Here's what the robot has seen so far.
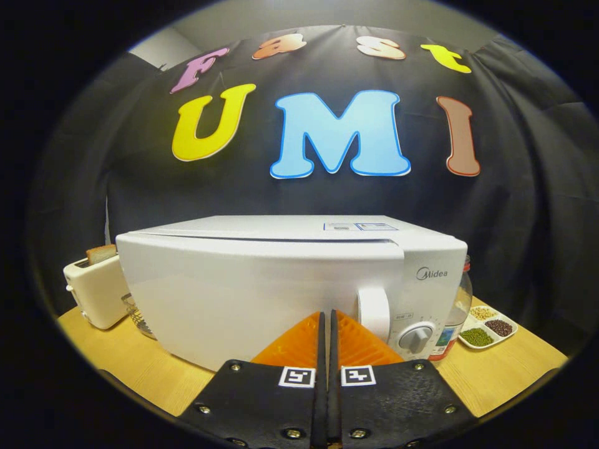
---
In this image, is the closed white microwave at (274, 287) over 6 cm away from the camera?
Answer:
Yep
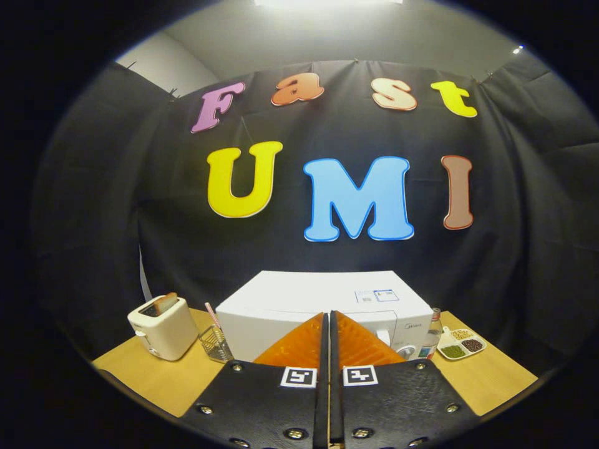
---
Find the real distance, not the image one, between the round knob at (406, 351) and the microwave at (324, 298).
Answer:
20.8 cm
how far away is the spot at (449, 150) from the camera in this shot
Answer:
55.1 cm
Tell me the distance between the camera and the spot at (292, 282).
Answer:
49.3 cm
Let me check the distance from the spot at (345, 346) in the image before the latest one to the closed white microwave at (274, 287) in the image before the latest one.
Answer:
7.6 cm
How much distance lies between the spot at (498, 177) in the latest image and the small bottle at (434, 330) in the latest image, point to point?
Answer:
70.9 cm
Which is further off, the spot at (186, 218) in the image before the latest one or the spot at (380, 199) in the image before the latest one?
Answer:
The spot at (186, 218) in the image before the latest one
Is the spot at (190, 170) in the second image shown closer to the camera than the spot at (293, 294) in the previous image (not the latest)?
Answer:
Nope
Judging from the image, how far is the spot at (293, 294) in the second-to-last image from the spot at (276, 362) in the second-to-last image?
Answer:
7.2 cm
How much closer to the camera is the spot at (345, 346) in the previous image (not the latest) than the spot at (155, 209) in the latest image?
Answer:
69.4 cm
